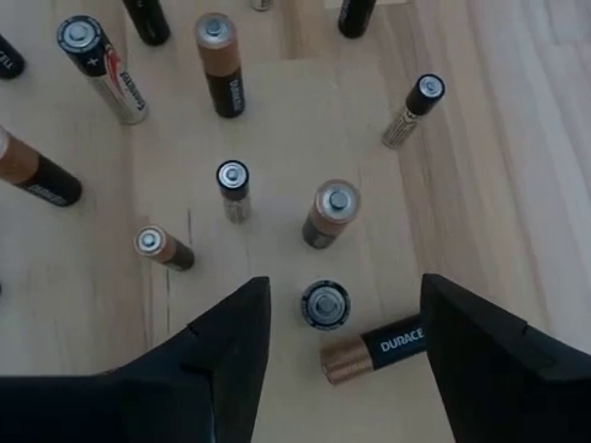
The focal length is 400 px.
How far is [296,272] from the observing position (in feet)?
0.530

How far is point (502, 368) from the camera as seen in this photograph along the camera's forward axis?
6.6 cm

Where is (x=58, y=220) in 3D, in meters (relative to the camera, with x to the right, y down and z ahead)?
(-0.095, 0.000, 0.160)

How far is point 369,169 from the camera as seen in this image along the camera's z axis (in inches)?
6.83

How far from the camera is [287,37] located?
0.186 m

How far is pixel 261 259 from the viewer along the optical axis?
162 mm

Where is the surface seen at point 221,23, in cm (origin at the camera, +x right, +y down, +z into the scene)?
(-2.4, -6.4, 12.9)

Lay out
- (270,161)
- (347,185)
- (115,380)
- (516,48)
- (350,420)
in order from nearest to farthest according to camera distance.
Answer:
(115,380), (347,185), (350,420), (270,161), (516,48)

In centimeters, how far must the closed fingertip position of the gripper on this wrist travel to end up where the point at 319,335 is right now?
5.4

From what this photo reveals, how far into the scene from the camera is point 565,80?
0.190 m

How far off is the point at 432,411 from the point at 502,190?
0.098 meters

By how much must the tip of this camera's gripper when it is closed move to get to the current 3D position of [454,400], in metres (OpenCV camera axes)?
(0.022, 0.018, -0.025)

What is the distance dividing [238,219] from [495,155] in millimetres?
118

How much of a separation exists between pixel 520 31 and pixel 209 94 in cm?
15.4

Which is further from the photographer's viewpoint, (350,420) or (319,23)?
(319,23)

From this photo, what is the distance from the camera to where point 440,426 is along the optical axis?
151 millimetres

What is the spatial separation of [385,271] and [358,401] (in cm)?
5.2

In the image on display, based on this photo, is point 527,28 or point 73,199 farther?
point 527,28

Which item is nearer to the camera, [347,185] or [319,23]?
[347,185]

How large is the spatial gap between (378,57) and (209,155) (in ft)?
0.298

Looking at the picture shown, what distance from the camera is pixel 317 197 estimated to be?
11.9 cm

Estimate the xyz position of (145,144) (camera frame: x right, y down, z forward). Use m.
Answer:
(-0.063, -0.033, 0.170)

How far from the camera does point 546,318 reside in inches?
6.43

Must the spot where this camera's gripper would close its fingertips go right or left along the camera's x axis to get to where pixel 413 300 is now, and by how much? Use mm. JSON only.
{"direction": "right", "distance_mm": 36}

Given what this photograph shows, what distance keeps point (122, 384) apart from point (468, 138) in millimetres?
179

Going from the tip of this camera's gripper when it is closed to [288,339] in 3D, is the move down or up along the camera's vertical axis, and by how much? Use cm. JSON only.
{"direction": "down", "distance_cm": 2.6}

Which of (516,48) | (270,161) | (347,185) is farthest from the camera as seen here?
(516,48)
